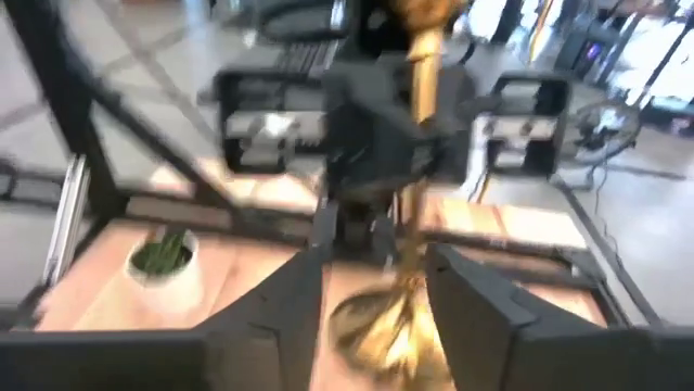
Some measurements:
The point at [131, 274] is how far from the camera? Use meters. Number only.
0.370
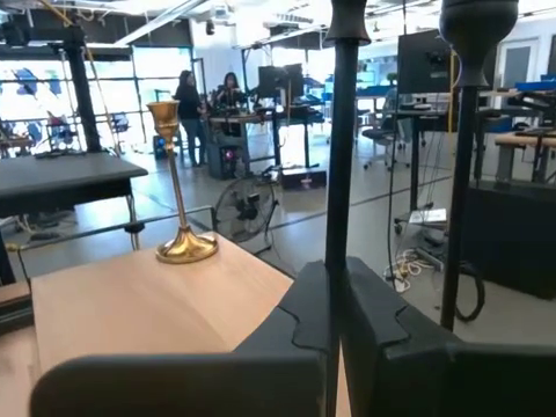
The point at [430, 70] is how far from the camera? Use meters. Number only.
2.387
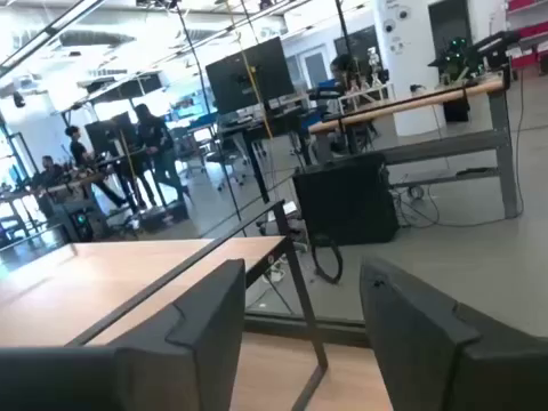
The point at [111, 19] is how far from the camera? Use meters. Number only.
4.450
